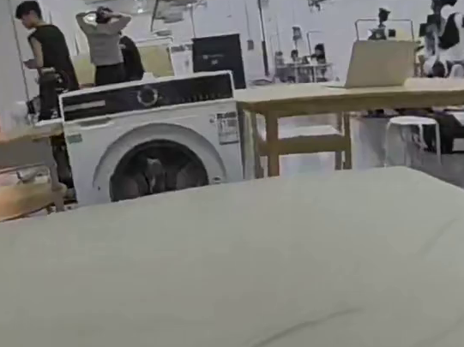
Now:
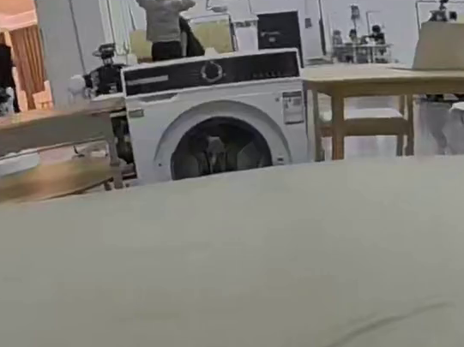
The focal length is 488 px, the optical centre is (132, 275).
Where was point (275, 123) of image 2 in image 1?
[211, 144]
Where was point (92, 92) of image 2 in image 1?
[34, 117]
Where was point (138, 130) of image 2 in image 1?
[77, 155]
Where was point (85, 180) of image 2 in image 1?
[27, 205]
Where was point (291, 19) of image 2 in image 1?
[233, 41]
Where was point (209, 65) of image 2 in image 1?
[145, 89]
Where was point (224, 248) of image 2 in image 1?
[152, 264]
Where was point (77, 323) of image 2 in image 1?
[9, 340]
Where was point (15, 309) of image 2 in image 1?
out of view
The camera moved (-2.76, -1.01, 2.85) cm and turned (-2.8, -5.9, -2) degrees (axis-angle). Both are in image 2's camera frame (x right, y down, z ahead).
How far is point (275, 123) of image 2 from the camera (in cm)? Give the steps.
Match in image 1: (211, 144)
Lens distortion: too large to triangulate
Depth ~ 150.1 cm
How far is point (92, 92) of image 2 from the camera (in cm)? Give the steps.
Match in image 1: (34, 117)
Lens distortion: too large to triangulate
Depth ~ 289.2 cm
